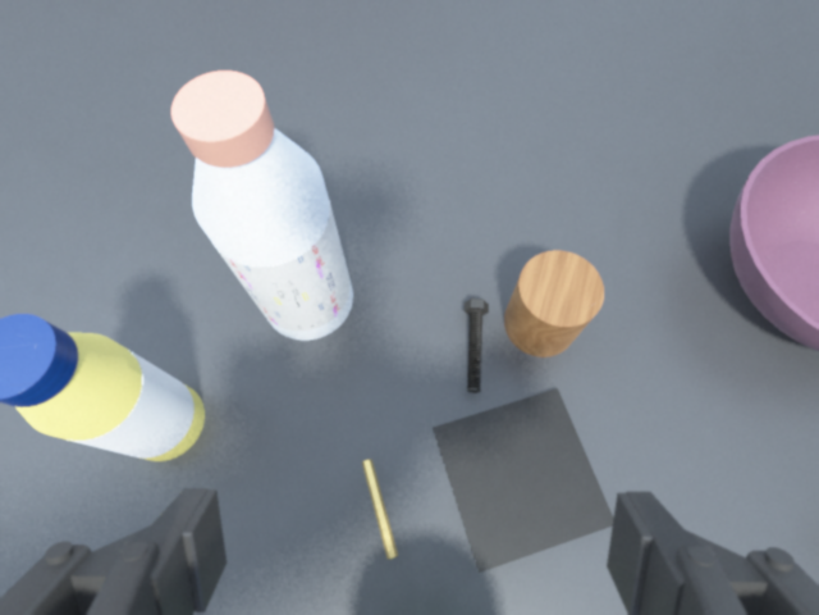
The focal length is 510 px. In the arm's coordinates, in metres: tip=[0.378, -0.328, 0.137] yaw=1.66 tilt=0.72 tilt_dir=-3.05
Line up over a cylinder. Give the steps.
Cylinder: at (553, 303)
Spot straight below the gripper: (415, 527)
Offset right in the image ~ 0.066 m
Offset up in the image ~ 0.102 m
Image right, in the arm's axes = (cos(yaw), sin(yaw)) = (cos(1.66), sin(1.66)) = (-0.089, 0.996)
Image up, in the arm's axes = (-sin(yaw), cos(yaw)) = (-0.996, -0.089)
Move = offset right * image right + offset up * image up = 0.066 * (-0.089, 0.996) + 0.102 * (-0.996, -0.089) = (-0.107, 0.057) m
New position = tip + move = (0.378, -0.328) + (-0.107, 0.057) = (0.271, -0.271) m
Length of the move = sqrt((-0.107)**2 + 0.057**2) = 0.121 m
Lined up before moving (within 0.02 m)? 0.121 >= 0.02, so no
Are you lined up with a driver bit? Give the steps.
Driver bit: at (379, 509)
Spot straight below the gripper: (415, 527)
Offset right in the image ~ -0.018 m
Offset up in the image ~ 0.009 m
Image right, in the arm's axes = (cos(yaw), sin(yaw)) = (cos(1.66), sin(1.66)) = (-0.089, 0.996)
Image up, in the arm's axes = (-sin(yaw), cos(yaw)) = (-0.996, -0.089)
Move = offset right * image right + offset up * image up = -0.018 * (-0.089, 0.996) + 0.009 * (-0.996, -0.089) = (-0.007, -0.019) m
New position = tip + move = (0.378, -0.328) + (-0.007, -0.019) = (0.371, -0.347) m
Length of the move = sqrt((-0.007)**2 + (-0.019)**2) = 0.02025 m
Lined up (within 0.02 m)? 0.02025 >= 0.02, so no
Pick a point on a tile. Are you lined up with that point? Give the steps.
Tile: at (521, 479)
Spot straight below the gripper: (415, 527)
Offset right in the image ~ 0.053 m
Offset up in the image ~ 0.023 m
Image right, in the arm's axes = (cos(yaw), sin(yaw)) = (cos(1.66), sin(1.66)) = (-0.089, 0.996)
Image up, in the arm's axes = (-sin(yaw), cos(yaw)) = (-0.996, -0.089)
Move = offset right * image right + offset up * image up = 0.053 * (-0.089, 0.996) + 0.023 * (-0.996, -0.089) = (-0.028, 0.051) m
New position = tip + move = (0.378, -0.328) + (-0.028, 0.051) = (0.350, -0.277) m
Length of the move = sqrt((-0.028)**2 + 0.051**2) = 0.058 m
Lined up (within 0.02 m)? 0.058 >= 0.02, so no
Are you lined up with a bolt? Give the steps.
Bolt: at (475, 341)
Spot straight below the gripper: (415, 527)
Offset right in the image ~ 0.033 m
Offset up in the image ~ 0.095 m
Image right, in the arm's axes = (cos(yaw), sin(yaw)) = (cos(1.66), sin(1.66)) = (-0.089, 0.996)
Image up, in the arm's axes = (-sin(yaw), cos(yaw)) = (-0.996, -0.089)
Move = offset right * image right + offset up * image up = 0.033 * (-0.089, 0.996) + 0.095 * (-0.996, -0.089) = (-0.098, 0.024) m
New position = tip + move = (0.378, -0.328) + (-0.098, 0.024) = (0.280, -0.304) m
Length of the move = sqrt((-0.098)**2 + 0.024**2) = 0.101 m
Lined up (within 0.02 m)? 0.101 >= 0.02, so no
